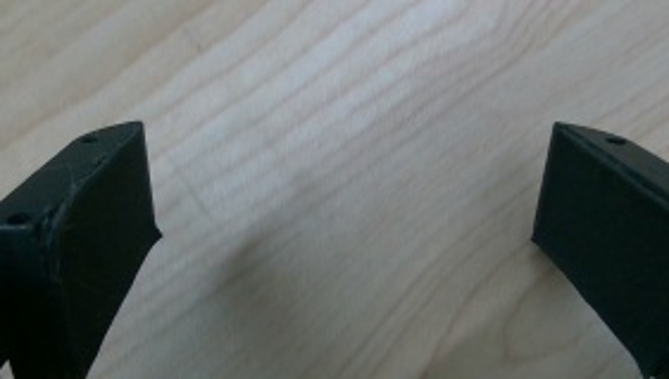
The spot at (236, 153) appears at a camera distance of 13 cm.
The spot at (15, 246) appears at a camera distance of 6 cm.
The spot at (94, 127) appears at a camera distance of 13 cm.
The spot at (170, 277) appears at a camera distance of 12 cm.
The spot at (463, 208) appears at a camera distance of 11 cm.
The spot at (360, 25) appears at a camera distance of 13 cm.
